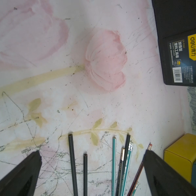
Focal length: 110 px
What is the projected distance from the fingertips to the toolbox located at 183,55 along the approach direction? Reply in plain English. 215 millimeters along the approach axis.
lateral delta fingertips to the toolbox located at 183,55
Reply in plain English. About 222 millimeters to the right, I think.
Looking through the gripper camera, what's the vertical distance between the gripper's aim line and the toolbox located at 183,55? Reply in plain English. Should be 48 millimeters up.
